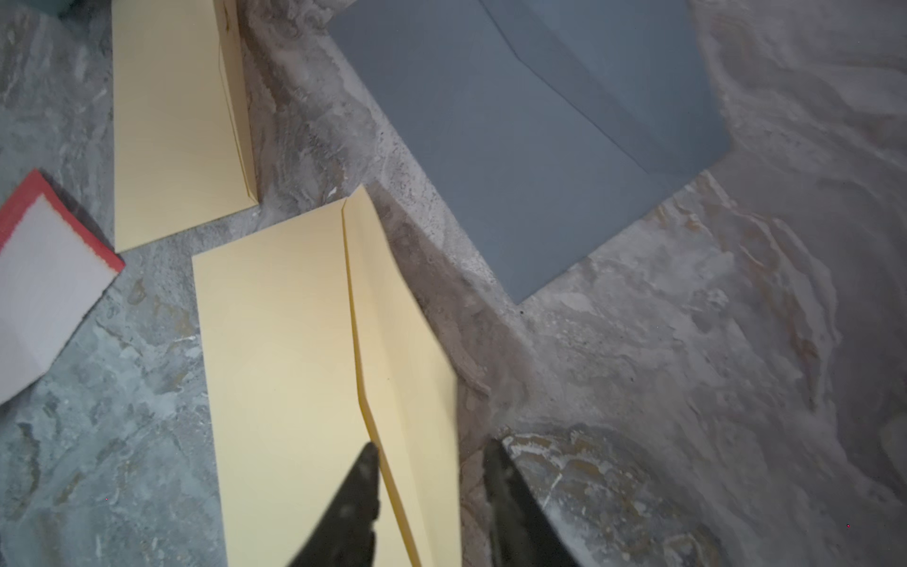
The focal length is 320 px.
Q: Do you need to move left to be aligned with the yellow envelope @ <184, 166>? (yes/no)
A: Yes.
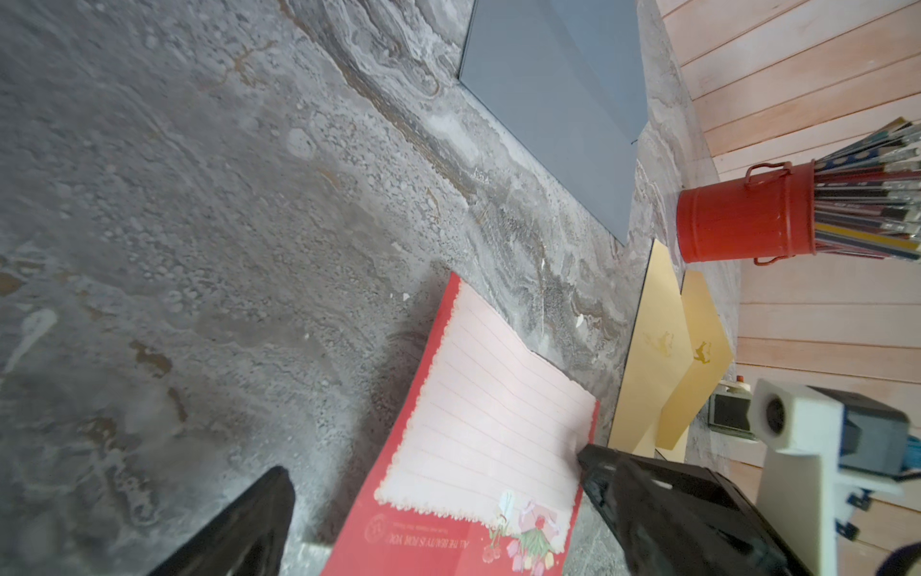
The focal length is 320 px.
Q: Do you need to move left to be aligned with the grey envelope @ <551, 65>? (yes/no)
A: No.
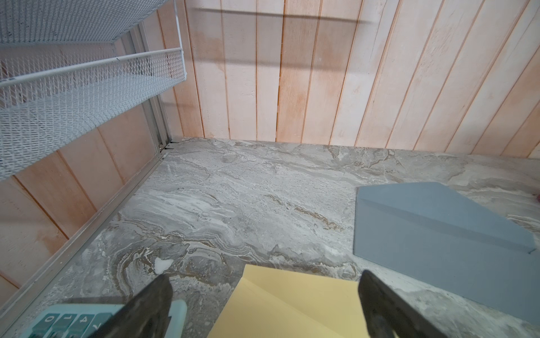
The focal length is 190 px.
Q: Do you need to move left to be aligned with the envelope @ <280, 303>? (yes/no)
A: No.
